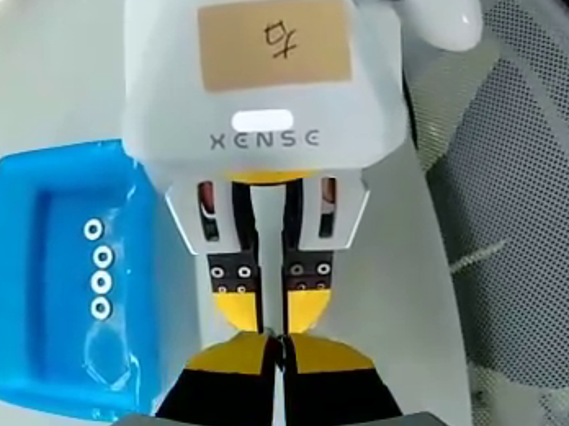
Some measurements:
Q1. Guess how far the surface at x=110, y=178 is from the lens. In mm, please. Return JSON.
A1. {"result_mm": 222}

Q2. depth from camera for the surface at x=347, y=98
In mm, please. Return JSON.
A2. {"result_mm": 55}

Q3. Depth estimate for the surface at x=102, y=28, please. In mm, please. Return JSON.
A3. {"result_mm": 296}

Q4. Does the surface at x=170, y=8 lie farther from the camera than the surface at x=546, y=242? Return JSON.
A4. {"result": false}

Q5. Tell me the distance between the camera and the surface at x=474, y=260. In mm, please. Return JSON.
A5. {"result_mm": 249}

